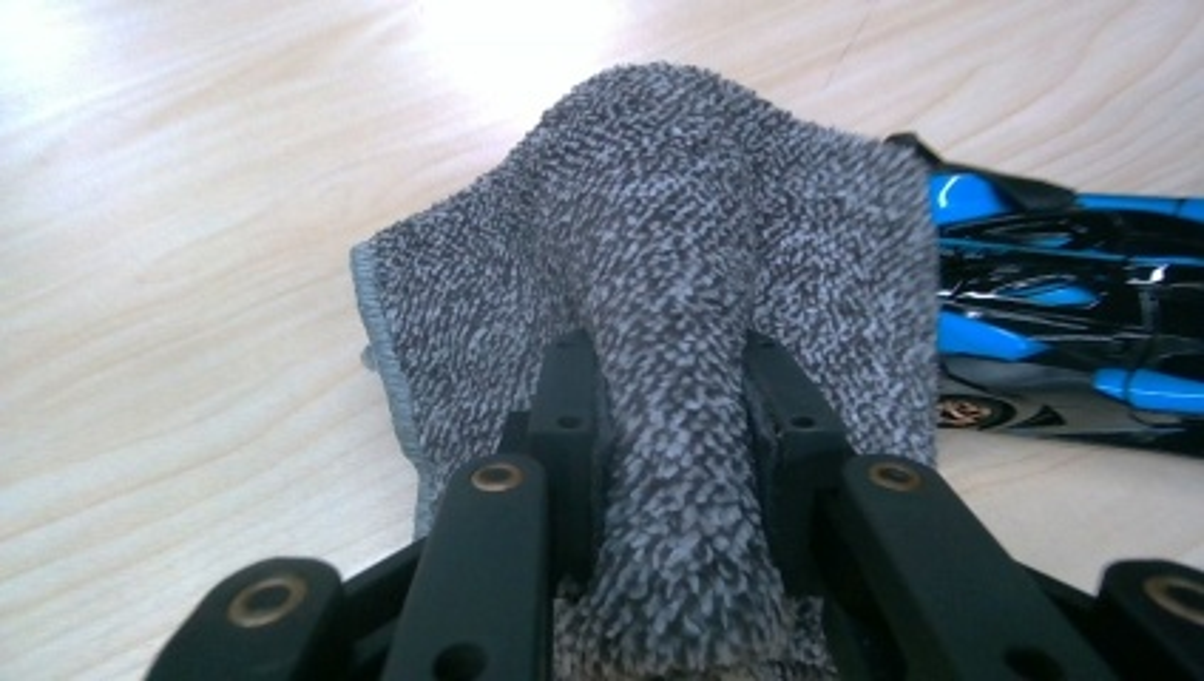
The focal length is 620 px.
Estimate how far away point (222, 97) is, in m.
0.21
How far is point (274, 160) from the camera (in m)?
0.20
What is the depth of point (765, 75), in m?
0.21
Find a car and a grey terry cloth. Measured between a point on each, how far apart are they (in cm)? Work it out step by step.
Car: pixel (1071, 268), depth ≈ 14.3 cm
Grey terry cloth: pixel (682, 219), depth ≈ 8.7 cm
Difference across the image ≈ 9.9 cm
Depth difference = 14.3 - 8.7 = 5.6 cm
Distance = √(difference across the image² + depth difference²) = √(9.9² + 5.6²) = 11.4 cm
